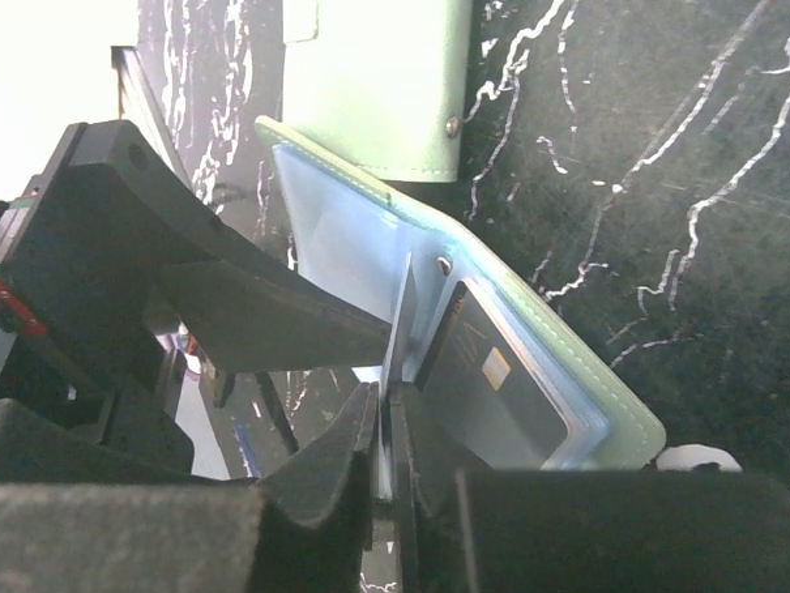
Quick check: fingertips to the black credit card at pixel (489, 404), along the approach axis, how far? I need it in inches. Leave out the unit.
0.2

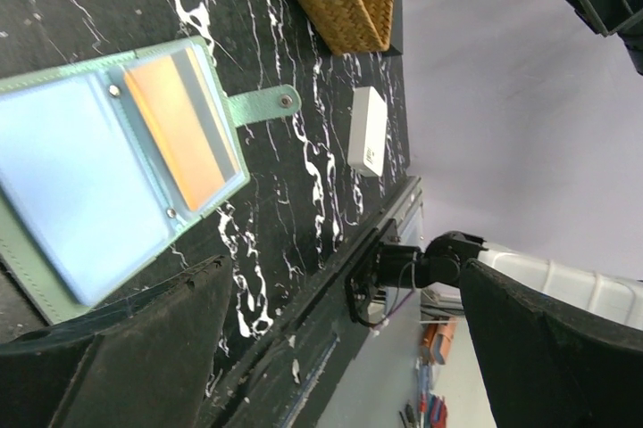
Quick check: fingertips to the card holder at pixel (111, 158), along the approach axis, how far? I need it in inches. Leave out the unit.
2.4

